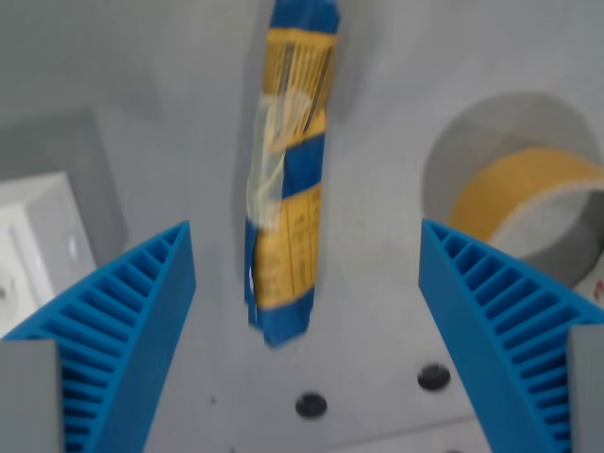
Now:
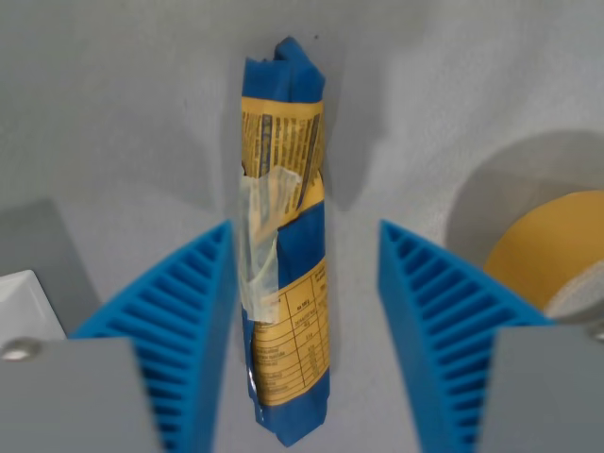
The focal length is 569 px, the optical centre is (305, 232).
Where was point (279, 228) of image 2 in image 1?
[287, 147]
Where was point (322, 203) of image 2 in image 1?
[323, 134]
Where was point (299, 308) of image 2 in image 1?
[296, 222]
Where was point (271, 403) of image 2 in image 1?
[264, 305]
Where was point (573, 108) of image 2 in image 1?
[537, 74]
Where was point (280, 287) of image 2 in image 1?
[283, 198]
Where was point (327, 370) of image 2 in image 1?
[313, 286]
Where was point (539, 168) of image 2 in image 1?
[506, 124]
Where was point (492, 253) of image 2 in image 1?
[461, 196]
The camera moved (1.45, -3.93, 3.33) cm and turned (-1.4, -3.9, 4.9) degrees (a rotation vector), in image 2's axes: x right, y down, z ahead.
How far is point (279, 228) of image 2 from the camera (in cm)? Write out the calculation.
Same point in image 1: (287, 147)
Lens distortion: small
With the camera's turn undone = (287, 147) rotated by (1.4, 3.9, -4.9) degrees = (318, 133)
Parallax in y = 133 - 228 = -95 px
Pixels from centre = 133 - 232 = -99 px
Depth = (focal length × move down - pixels from centre × move ahead) / parallax = (569 × (-3.93) - (-99) × 3.33) / (-95) = (-2236.17 - (-329.67)) / (-95) = -1906.5 / (-95) = 20.1 cm
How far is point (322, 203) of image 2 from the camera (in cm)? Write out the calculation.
Same point in image 1: (323, 134)
Lens distortion: small
With the camera's turn undone = (323, 134) rotated by (1.4, 3.9, -4.9) degrees = (353, 116)
Parallax in y = 116 - 203 = -87 px
Pixels from centre = 116 - 232 = -116 px
Depth = (focal length × move down - pixels from centre × move ahead) / parallax = (569 × (-3.93) - (-116) × 3.33) / (-87) = (-2236.17 - (-386.28)) / (-87) = -1849.89 / (-87) = 21.3 cm
